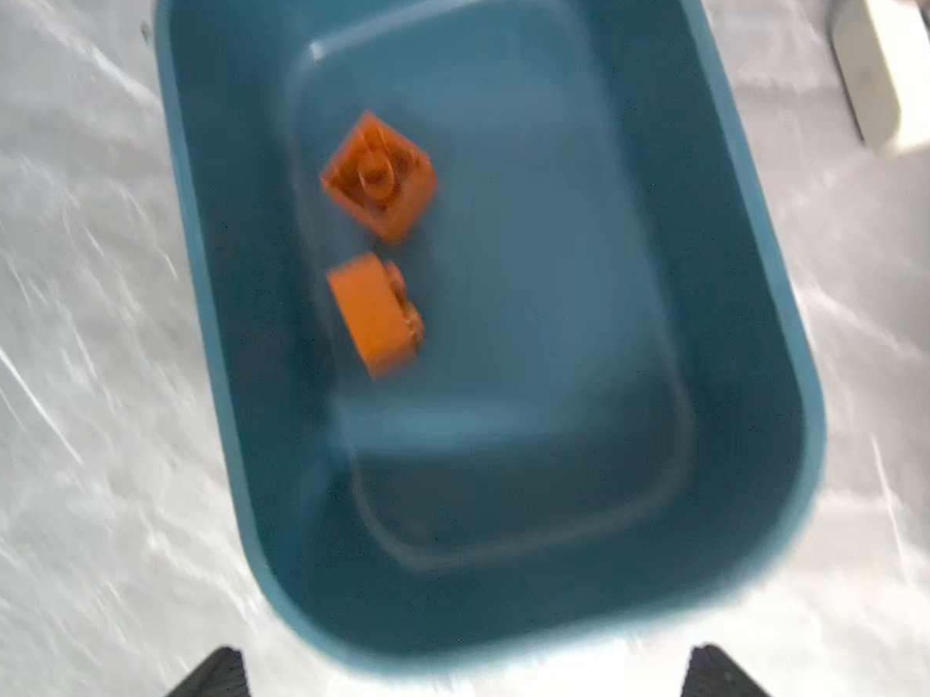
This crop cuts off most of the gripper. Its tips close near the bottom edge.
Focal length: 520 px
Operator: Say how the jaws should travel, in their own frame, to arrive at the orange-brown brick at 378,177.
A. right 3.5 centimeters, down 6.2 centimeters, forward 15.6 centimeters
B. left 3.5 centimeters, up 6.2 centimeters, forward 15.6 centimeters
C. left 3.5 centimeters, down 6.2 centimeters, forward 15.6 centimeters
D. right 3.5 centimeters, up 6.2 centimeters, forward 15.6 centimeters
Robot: B
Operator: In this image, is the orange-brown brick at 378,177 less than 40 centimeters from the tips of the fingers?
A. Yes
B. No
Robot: A
